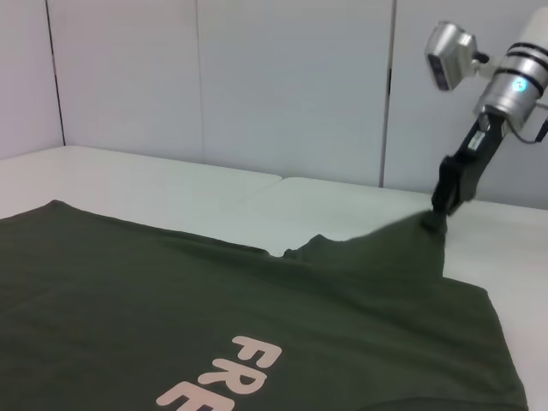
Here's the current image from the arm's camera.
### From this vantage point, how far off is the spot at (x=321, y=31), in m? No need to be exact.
0.81 m

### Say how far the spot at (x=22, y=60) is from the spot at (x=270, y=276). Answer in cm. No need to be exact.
76 cm

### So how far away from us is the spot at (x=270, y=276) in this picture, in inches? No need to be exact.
22 in

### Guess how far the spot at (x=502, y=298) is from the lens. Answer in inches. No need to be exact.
20 in

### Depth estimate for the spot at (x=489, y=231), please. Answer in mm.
681 mm

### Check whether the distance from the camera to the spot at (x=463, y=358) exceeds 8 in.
yes

